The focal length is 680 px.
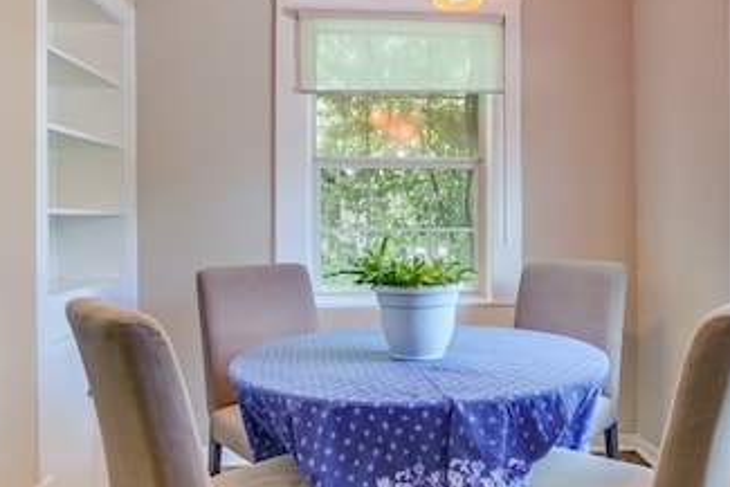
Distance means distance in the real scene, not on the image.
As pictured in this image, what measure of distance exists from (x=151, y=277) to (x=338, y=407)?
78.7 inches

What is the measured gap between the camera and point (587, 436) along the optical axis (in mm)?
1905

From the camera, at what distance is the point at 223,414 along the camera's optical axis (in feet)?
7.92

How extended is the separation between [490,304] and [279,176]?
1157 millimetres

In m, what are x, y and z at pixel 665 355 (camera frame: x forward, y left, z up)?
(2.88, -1.33, -0.49)

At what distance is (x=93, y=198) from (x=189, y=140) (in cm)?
48

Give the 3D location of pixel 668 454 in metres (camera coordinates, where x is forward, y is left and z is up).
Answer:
(1.31, -0.61, -0.42)

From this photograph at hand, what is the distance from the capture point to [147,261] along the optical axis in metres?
3.23

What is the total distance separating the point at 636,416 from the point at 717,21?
73.2 inches

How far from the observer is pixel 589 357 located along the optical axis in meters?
1.81

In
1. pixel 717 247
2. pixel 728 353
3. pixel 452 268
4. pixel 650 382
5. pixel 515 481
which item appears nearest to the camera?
pixel 728 353

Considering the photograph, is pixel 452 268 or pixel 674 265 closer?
pixel 452 268

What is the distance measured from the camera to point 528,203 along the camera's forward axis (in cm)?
320

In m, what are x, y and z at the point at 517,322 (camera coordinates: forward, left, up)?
(2.75, -0.64, -0.32)

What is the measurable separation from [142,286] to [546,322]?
71.7 inches

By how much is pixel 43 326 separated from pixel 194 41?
1.46 meters

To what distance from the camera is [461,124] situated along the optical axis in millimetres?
3277

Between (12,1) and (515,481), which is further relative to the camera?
(12,1)

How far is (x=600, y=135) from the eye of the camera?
10.4ft

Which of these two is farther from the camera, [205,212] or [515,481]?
[205,212]

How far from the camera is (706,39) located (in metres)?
2.44

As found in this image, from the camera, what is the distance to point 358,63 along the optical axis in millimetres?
3155

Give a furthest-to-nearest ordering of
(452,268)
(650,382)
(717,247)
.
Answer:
(650,382)
(717,247)
(452,268)
